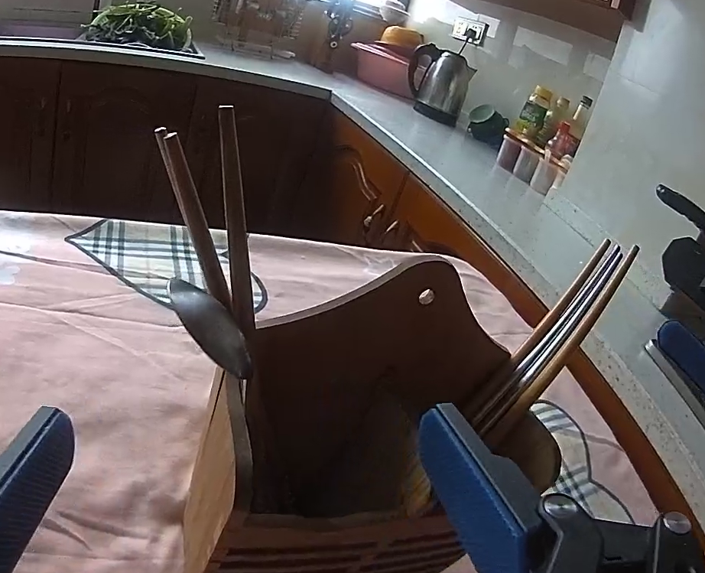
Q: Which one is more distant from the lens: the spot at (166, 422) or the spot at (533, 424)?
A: spot at (166, 422)
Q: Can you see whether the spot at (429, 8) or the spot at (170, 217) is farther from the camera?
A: spot at (429, 8)
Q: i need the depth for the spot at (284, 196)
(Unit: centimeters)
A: 133.6
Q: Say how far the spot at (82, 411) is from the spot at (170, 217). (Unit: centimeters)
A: 109.9
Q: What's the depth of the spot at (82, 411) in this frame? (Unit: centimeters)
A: 25.4
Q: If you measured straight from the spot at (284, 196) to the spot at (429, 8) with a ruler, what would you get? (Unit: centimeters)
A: 110.2
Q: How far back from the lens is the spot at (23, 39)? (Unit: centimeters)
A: 87.3
